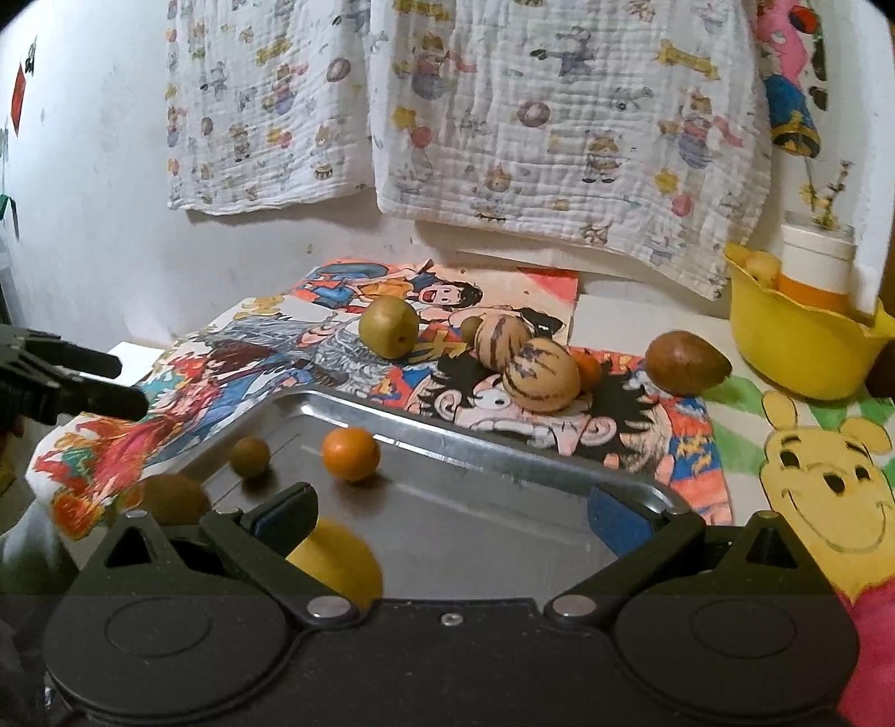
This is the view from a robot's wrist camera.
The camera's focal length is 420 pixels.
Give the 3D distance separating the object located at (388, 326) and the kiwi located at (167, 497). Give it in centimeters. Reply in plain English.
22.4 centimetres
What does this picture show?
A black gripper reaches over a metal tray holding some fruit, on a surface covered with colorful cartoon pictures.
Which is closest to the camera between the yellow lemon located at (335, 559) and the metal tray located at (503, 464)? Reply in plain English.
The yellow lemon, by the look of it.
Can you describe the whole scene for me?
A black two-fingered gripper is in front of a metal tray with a few round fruits in it, and more fruits, including two striped ones, lie behind the tray on colorful cartoon pictures. A yellow container with a white and orange jar sits on the right, near a drawing of a yellow bear. White cloths printed with small figures hang on the wall at the back.
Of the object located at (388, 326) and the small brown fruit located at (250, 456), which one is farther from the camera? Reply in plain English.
Probably the object located at (388, 326).
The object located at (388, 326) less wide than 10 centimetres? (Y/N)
Y
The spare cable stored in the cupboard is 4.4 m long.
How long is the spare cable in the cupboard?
4.4 m
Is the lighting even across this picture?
No, the room is lit fairly well, but the bottom edge of the picture is noticeably darker.
